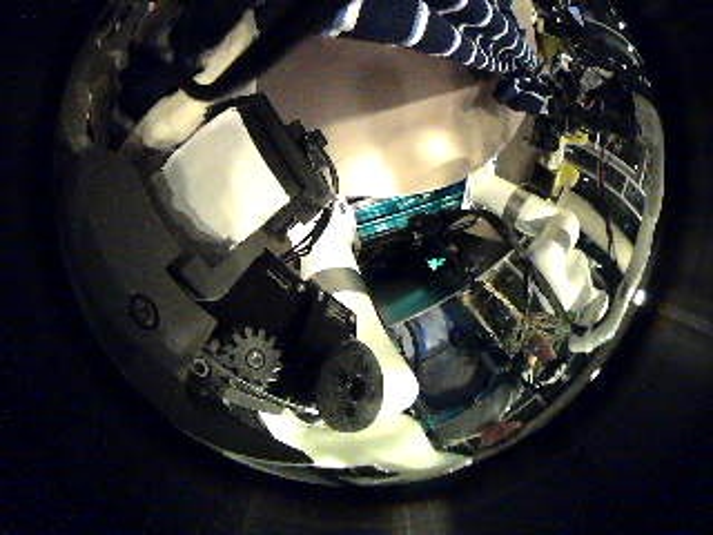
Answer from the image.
### Looking at this photo, what's the depth of point <353, 212>?
[1] 18.7 cm
[2] 33.5 cm
[3] 10.5 cm
[2]

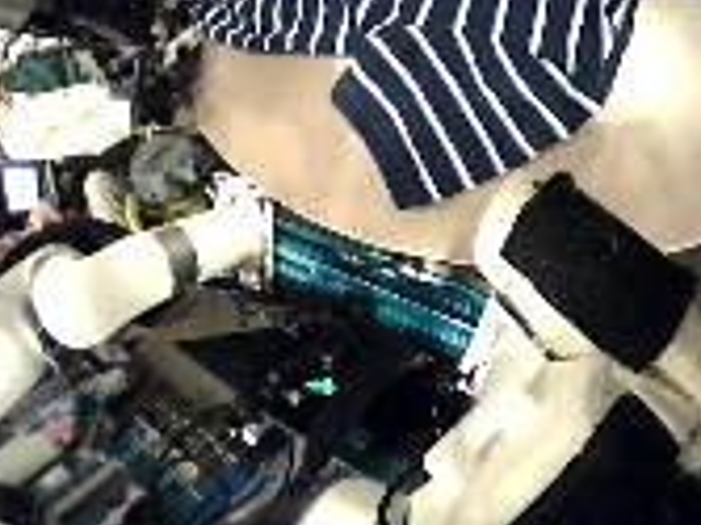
### Looking at this photo, what's the depth of point <438, 317>?
[1] 22.7 cm
[2] 7.7 cm
[3] 13.2 cm
[4] 38.9 cm
[4]

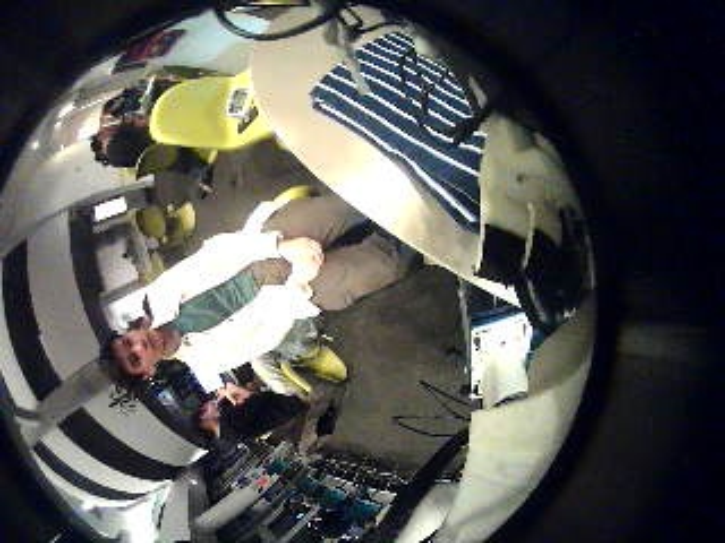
### Looking at this photo, what's the depth of point <350, 256>?
[1] 47.2 cm
[2] 93.7 cm
[3] 186.0 cm
[4] 23.8 cm
[1]

